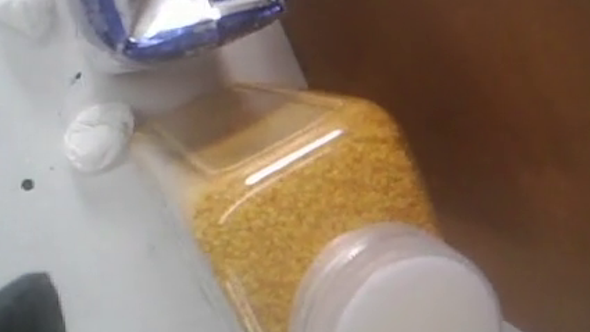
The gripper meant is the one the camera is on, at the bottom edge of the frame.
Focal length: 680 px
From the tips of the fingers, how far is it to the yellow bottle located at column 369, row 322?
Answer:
1cm
